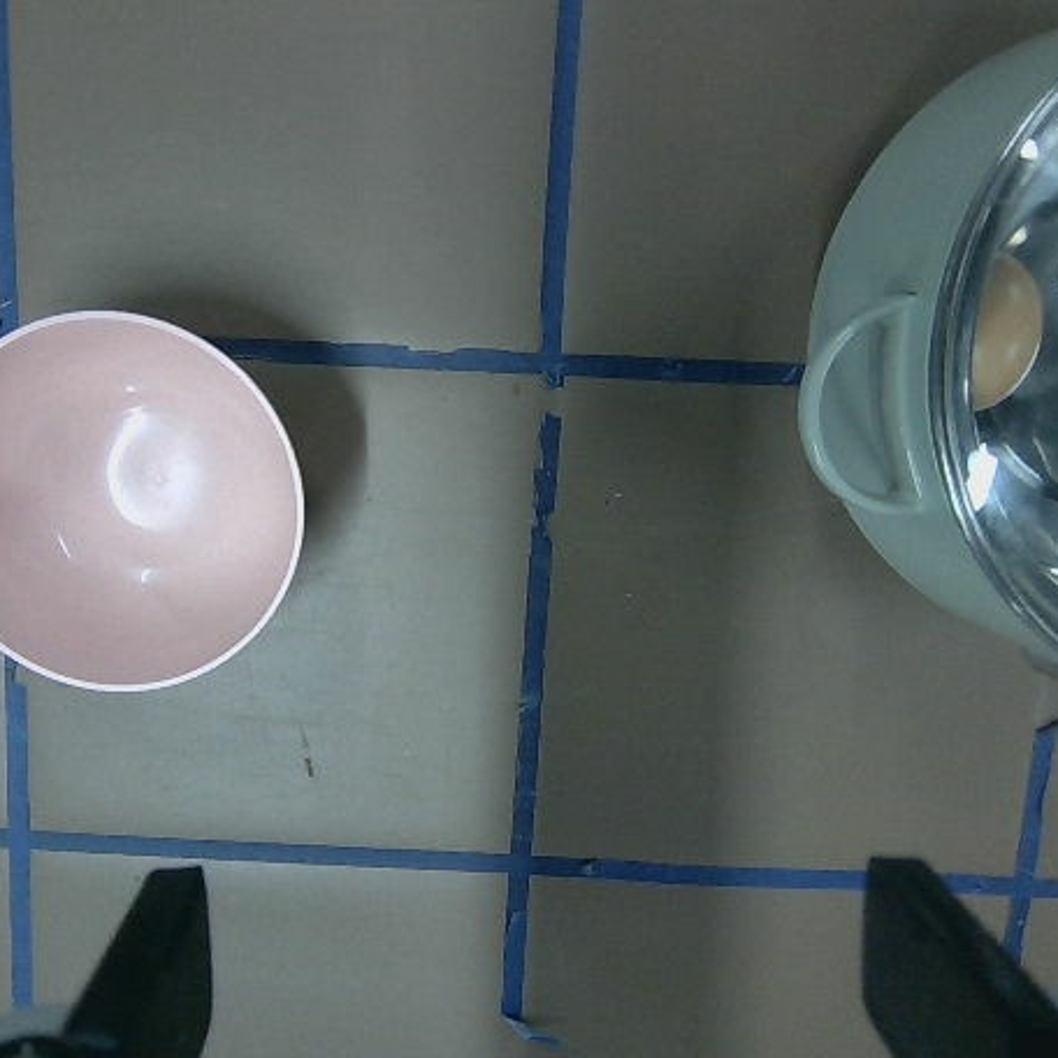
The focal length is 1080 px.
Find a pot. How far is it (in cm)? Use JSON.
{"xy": [991, 383], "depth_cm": 39.4}
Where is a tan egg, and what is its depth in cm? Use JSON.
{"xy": [1008, 325], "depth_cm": 39.0}
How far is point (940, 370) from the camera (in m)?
0.336
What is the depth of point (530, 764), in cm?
50.3
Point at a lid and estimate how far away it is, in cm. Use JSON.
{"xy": [1054, 383], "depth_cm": 42.9}
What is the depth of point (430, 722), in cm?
50.1
